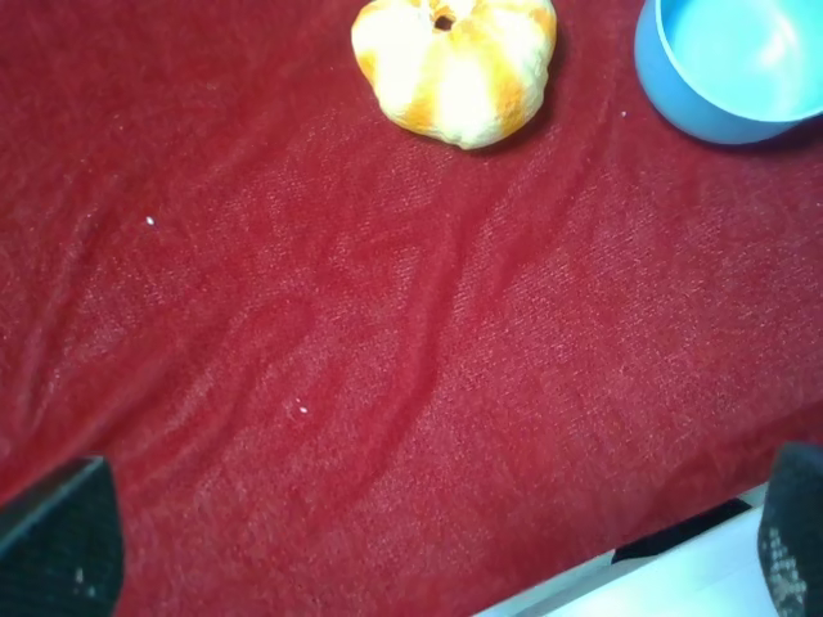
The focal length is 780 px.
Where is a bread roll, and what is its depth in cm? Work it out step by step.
Position in the image: (457, 66)
Edges: (364, 75), (547, 75)
Span in the image = 547 - 364 = 183 px
Real span ≈ 9.5 cm
Depth = focal length * real span / span in the image = 780 * 9.5 / 183 = 40.5 cm
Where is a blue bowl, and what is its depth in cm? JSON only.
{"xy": [733, 66], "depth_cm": 44.4}
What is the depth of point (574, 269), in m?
0.42
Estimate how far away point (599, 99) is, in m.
0.44
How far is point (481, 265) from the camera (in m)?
0.42
